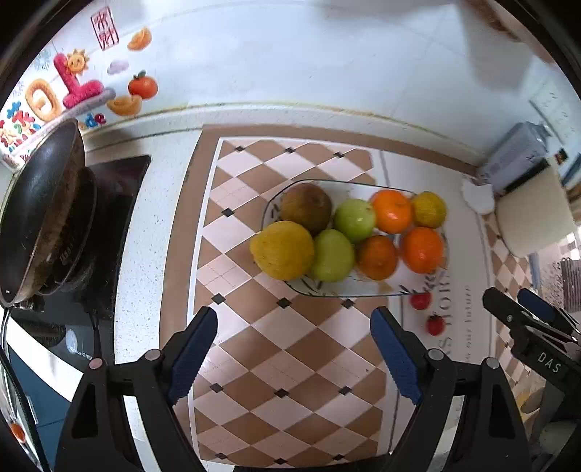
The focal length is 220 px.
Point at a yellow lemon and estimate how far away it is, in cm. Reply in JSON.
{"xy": [283, 249], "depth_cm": 20.9}
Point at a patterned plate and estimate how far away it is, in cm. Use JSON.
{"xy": [404, 282], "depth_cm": 27.7}
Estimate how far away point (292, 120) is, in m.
0.351
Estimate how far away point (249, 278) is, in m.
0.281
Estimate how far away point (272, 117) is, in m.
0.342
